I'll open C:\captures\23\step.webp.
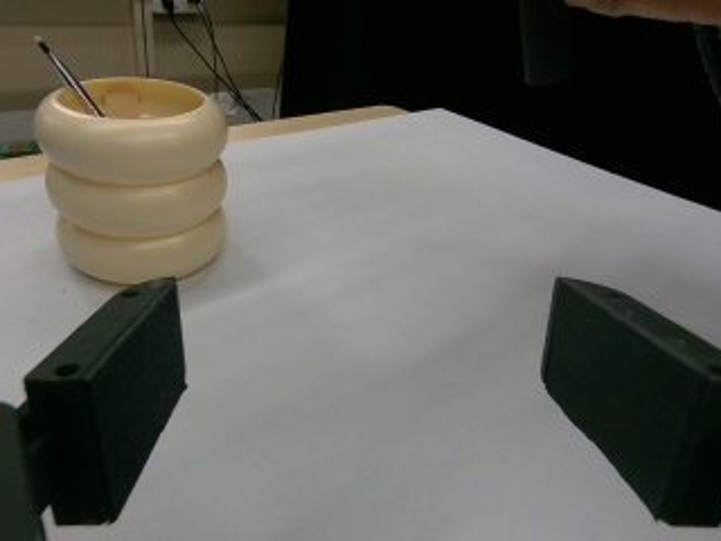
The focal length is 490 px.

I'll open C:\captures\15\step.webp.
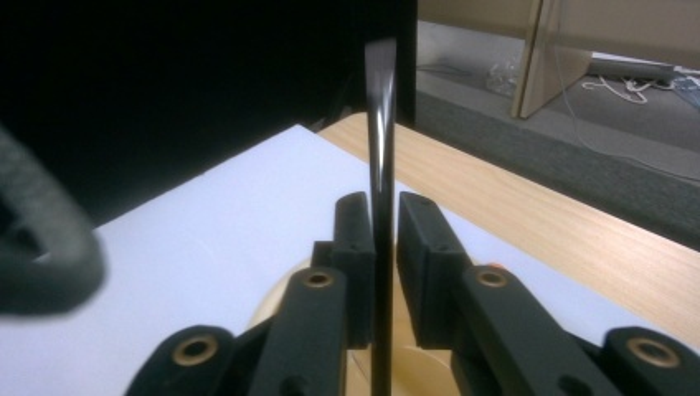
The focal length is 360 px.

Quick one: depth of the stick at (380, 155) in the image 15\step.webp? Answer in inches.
3.5

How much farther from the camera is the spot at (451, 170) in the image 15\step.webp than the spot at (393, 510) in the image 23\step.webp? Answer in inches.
6.4

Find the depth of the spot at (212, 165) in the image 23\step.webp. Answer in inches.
11.3

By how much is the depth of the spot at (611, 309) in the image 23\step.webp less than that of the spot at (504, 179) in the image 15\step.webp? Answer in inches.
10.2

